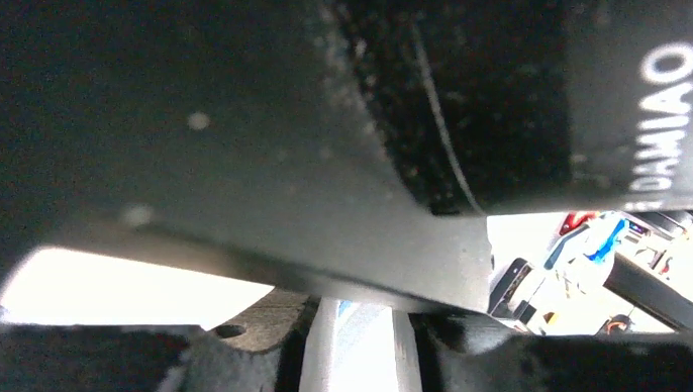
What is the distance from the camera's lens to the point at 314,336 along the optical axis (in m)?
0.088

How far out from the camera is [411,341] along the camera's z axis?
8.6 centimetres

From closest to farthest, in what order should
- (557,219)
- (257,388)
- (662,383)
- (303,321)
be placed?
(662,383), (257,388), (303,321), (557,219)

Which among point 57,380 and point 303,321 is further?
point 303,321

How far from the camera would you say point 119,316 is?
0.169 metres

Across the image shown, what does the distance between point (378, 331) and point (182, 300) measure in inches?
7.42

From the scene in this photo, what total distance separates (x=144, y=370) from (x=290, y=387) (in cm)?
3.5

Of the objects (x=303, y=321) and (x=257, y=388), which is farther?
(x=303, y=321)

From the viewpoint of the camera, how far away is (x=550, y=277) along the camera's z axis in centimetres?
61.7

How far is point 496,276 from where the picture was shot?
0.482 m

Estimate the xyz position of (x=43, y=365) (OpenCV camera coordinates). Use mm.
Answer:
(-22, 12, 33)

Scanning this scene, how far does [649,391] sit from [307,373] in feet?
0.195

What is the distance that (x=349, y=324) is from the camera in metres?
0.296

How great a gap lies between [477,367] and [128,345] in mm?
33

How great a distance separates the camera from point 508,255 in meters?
0.471

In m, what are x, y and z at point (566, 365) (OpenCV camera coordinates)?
(0.016, 0.012, 0.031)

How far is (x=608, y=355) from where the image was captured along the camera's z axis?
0.031m

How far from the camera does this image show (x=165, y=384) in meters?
0.034

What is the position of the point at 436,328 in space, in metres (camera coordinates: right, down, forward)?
(0.015, 0.022, 0.073)

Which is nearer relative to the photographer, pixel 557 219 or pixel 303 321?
pixel 303 321

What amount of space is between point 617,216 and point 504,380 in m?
0.651

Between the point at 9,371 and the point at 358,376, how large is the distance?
1.156 ft

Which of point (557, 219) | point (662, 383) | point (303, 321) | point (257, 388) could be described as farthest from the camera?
point (557, 219)
